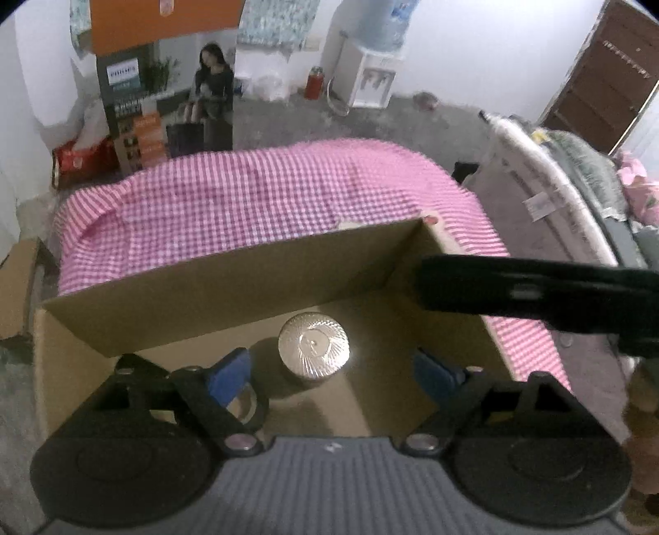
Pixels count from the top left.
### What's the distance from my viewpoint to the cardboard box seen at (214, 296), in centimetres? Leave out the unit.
22.9

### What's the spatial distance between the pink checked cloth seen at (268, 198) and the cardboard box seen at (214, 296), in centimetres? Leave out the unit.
18.8

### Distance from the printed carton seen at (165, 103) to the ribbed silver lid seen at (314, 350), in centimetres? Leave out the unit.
98.2

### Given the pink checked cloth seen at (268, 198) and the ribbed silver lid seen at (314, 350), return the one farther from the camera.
pink checked cloth

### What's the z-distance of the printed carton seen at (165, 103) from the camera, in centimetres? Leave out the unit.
77.4

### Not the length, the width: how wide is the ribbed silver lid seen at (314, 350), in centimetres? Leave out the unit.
5.7

